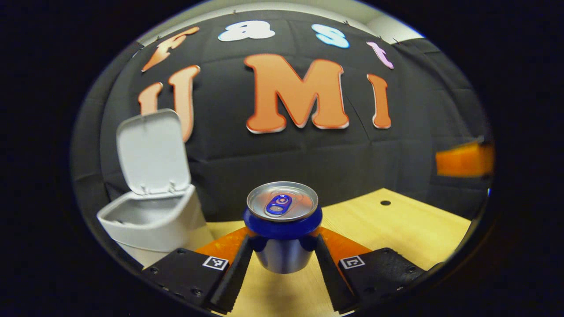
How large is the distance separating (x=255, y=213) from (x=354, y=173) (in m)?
0.61

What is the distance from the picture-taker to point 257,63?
377 mm

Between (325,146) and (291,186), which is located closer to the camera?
(291,186)

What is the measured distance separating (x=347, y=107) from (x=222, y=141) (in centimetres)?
49.6

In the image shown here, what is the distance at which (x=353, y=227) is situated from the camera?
17.37 inches

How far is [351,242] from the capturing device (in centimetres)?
8.7

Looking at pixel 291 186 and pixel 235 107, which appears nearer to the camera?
pixel 291 186

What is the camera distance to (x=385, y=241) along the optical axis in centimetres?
30.8

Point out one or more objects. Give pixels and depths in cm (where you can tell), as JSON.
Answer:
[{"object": "white garbage bin", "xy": [153, 225]}, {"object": "pop can", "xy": [283, 225], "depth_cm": 8.9}, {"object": "wooden desktop", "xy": [410, 229]}]

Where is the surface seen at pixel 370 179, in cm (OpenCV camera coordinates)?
(47.2, 11.2, 63.7)

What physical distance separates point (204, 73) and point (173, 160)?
35.9 centimetres

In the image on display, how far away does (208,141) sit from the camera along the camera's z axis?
1.349 feet

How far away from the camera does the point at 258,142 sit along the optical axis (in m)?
0.45

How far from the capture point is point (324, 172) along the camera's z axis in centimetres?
54.6

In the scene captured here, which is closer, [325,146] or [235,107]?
[235,107]

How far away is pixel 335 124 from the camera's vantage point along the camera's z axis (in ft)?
1.60

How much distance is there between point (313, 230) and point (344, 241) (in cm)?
3.3

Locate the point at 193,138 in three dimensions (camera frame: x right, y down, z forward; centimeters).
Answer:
(-29.1, -8.7, 39.5)
